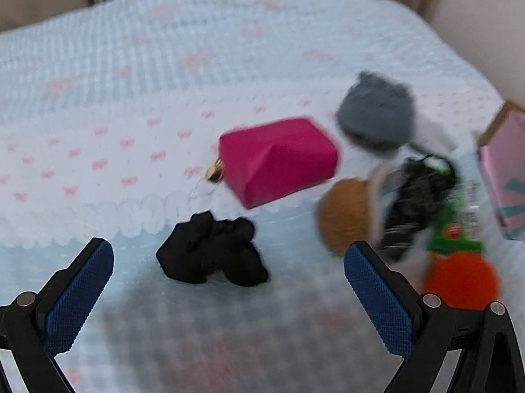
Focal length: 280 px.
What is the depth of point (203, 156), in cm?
28.6
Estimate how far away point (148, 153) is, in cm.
28.0
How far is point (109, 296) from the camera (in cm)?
18.6
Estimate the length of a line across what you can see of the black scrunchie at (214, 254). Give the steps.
Physical span ≈ 7.3 cm
Edge pixels: (161, 245), (257, 250)
Span in pixels = √((257 - 161)² + (250 - 245)²) = 96 px
